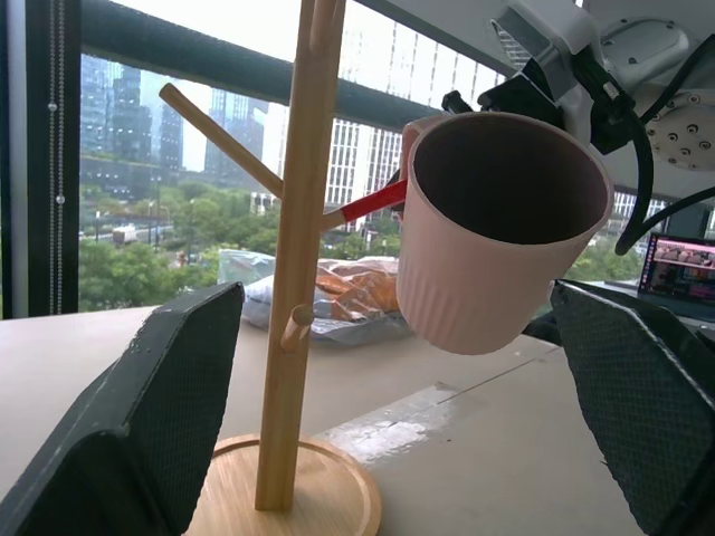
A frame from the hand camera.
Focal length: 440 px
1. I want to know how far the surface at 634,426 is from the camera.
Approximately 2.8 inches.
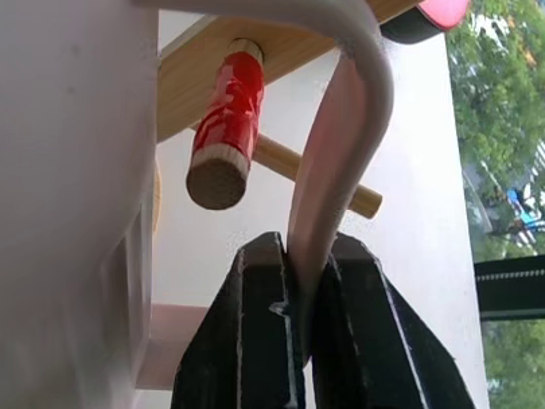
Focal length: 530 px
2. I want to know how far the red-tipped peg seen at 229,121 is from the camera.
Approximately 3.9 inches.
